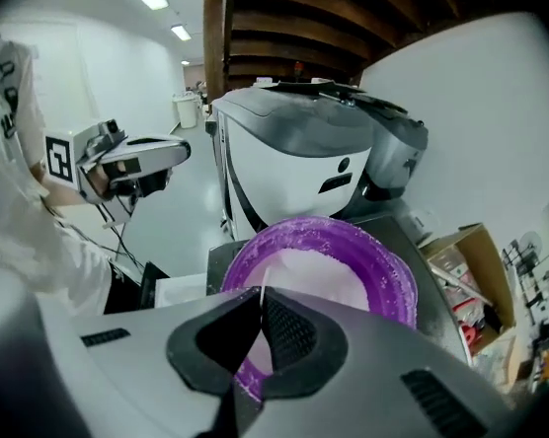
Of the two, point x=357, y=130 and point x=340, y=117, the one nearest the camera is point x=340, y=117.
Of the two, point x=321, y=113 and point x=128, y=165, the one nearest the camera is point x=128, y=165.
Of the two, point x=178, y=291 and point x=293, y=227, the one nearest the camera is point x=293, y=227.
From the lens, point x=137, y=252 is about 43.3 in away.
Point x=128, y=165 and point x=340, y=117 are 16.6 in apart.
